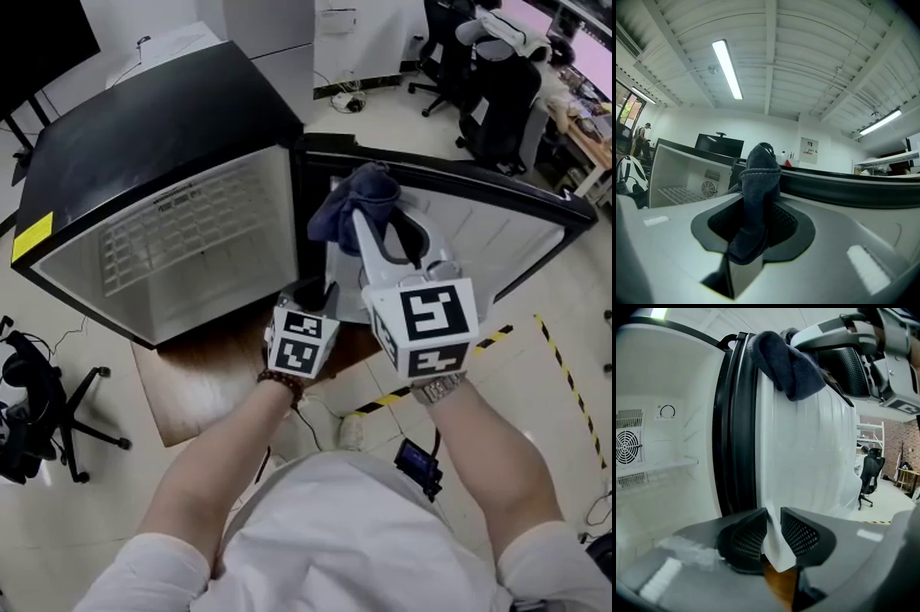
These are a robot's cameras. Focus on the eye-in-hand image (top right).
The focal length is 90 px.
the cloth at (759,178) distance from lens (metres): 0.1
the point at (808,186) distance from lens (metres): 0.1
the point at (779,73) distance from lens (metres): 1.4
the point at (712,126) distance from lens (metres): 2.3
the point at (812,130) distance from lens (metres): 2.3
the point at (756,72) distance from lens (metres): 1.4
